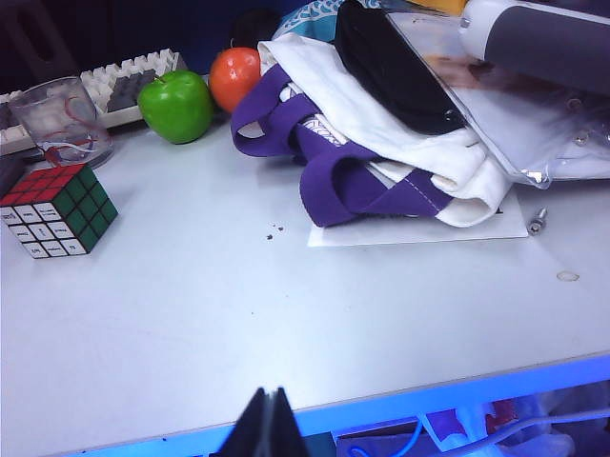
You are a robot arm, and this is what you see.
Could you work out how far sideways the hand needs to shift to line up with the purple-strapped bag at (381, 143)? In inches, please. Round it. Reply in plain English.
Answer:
Seen from the wrist camera, the purple-strapped bag at (381, 143) is offset from the fingertips by 2 in to the right.
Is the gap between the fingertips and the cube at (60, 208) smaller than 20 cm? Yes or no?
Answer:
No.
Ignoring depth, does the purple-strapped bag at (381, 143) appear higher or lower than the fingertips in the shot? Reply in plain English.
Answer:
The purple-strapped bag at (381, 143) is higher in the shot.
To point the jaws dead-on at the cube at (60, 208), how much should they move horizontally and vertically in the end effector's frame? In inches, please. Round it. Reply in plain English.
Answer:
Aligning the claw with the cube at (60, 208) in the gripper's own frame takes 8 in to the left and 3 in down.
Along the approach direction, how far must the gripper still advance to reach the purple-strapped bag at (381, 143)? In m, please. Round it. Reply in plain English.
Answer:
To be level with the purple-strapped bag at (381, 143), the gripper must still advance 0.24 m.
